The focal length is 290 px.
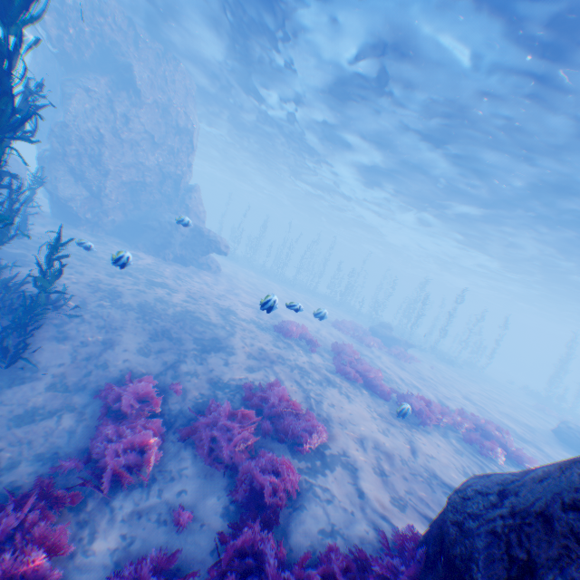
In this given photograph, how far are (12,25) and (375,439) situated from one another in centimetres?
1154

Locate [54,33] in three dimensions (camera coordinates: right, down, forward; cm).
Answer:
(-1235, -1344, 1523)

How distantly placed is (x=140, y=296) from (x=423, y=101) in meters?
15.2

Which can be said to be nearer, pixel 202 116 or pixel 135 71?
pixel 135 71

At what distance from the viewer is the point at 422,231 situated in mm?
34781

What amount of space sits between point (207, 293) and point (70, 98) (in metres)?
13.0

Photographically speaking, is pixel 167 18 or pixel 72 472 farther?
pixel 167 18

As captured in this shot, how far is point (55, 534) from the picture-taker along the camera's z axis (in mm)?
3904

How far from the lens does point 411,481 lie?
6.91 meters

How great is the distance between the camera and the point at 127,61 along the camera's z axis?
1714 centimetres

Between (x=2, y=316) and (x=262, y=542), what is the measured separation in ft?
27.7

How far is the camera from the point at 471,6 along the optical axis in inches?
343

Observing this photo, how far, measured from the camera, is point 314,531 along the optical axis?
4.79 m

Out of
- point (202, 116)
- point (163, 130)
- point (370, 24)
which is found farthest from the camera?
point (202, 116)

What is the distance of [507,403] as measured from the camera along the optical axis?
904 inches

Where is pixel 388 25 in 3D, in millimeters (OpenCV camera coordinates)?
(3558, -9558, 10492)

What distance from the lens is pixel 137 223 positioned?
20.9 meters

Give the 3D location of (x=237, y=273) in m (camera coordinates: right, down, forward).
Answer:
(-5.19, -1.67, 28.89)

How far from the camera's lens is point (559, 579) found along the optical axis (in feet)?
6.95

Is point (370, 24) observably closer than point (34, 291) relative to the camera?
No

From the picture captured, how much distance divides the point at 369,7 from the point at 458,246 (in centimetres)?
3039

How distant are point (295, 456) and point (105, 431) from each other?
394cm

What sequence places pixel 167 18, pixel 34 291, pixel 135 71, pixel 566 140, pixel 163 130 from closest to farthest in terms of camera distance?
1. pixel 34 291
2. pixel 566 140
3. pixel 167 18
4. pixel 135 71
5. pixel 163 130
